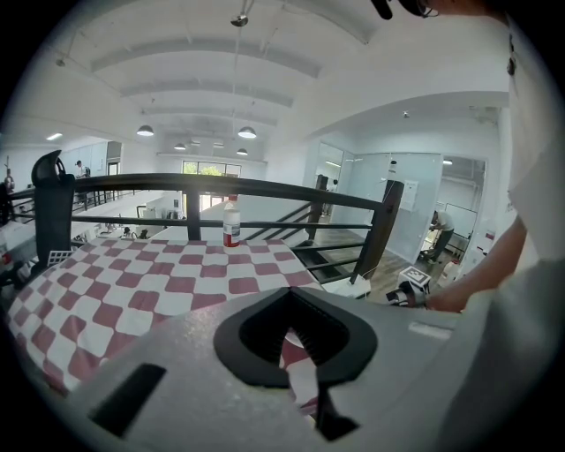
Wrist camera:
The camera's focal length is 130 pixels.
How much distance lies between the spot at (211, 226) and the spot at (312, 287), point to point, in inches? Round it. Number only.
22
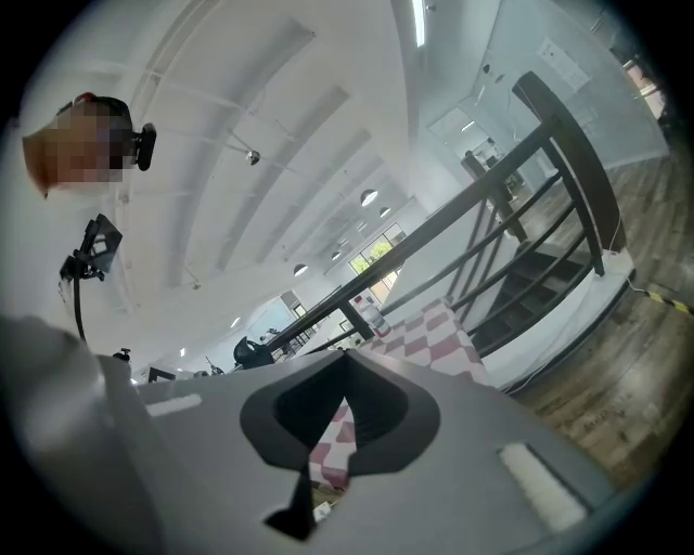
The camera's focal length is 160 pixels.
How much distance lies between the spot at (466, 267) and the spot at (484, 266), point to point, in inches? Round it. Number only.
9
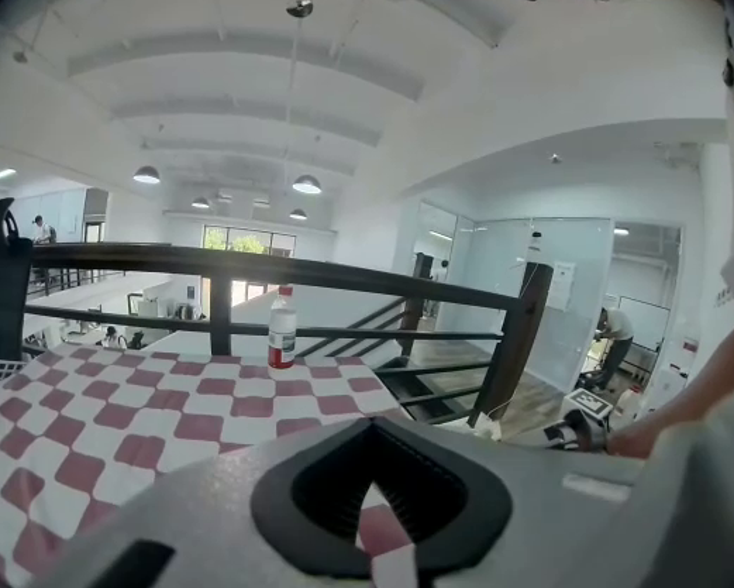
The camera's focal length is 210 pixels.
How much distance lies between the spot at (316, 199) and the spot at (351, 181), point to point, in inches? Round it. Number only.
45
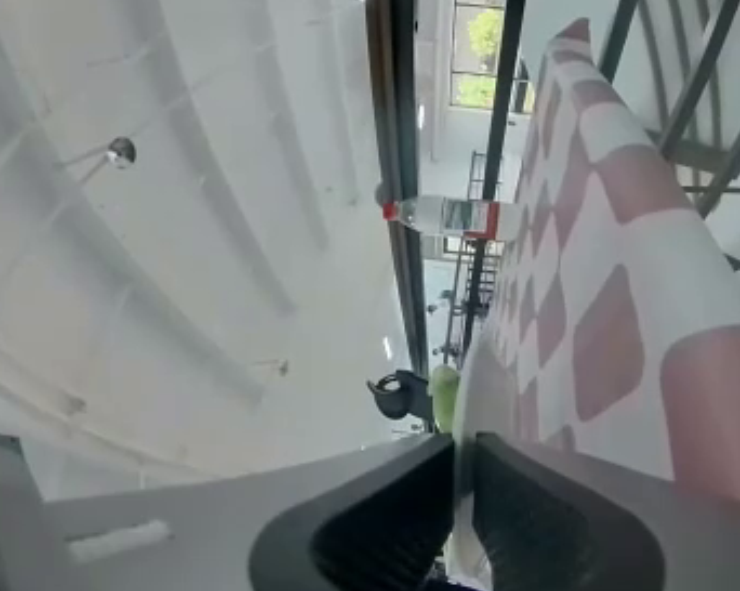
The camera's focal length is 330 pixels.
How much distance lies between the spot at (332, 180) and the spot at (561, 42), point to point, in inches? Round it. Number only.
226
